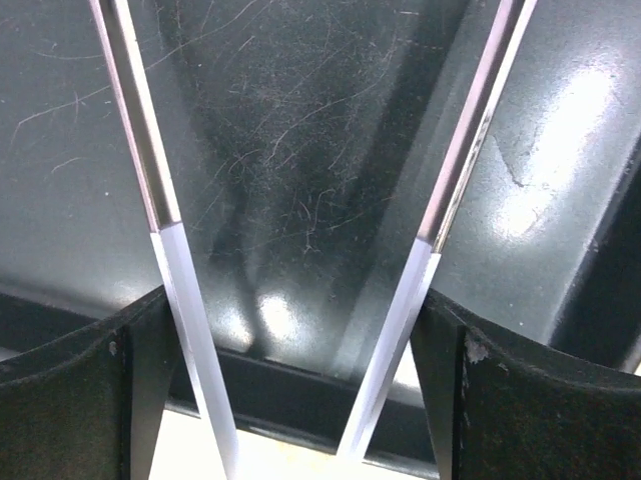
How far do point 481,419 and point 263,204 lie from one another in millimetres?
98

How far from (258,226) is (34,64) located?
0.10m

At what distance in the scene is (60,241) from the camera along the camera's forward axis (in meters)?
0.16

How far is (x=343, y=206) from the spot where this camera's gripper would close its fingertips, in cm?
3.5

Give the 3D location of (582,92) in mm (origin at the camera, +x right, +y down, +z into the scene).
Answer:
(85, -48, 143)

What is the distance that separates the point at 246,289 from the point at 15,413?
0.351 ft

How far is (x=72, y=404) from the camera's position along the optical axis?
75mm

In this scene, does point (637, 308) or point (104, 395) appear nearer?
point (104, 395)

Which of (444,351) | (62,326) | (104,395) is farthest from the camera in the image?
(62,326)

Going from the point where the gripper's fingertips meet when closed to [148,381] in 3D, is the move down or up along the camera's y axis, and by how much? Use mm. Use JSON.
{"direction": "down", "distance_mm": 20}

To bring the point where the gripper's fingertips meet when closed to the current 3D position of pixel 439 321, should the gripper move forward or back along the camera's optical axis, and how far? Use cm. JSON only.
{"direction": "back", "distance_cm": 2.9}

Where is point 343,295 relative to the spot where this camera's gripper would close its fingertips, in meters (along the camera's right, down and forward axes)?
(0.017, 0.003, 0.016)

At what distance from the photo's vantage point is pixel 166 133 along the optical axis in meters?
0.15

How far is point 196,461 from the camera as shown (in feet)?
0.62

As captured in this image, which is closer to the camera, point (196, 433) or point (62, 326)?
point (62, 326)

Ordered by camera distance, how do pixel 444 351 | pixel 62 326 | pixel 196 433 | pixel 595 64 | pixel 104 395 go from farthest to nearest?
pixel 196 433, pixel 62 326, pixel 595 64, pixel 444 351, pixel 104 395

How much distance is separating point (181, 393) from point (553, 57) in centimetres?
17.1

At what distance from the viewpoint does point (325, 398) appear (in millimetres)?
168

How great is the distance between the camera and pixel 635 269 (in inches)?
5.72

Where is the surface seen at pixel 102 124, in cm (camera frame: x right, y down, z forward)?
(-7.8, -4.1, 15.1)

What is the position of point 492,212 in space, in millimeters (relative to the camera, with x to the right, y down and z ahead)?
(60, -10, 154)

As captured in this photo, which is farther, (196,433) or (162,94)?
(196,433)

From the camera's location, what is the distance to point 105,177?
0.16 metres

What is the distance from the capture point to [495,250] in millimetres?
158

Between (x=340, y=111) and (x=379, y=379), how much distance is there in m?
0.09

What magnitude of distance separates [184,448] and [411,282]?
13.4 centimetres

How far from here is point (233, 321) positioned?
16.9cm
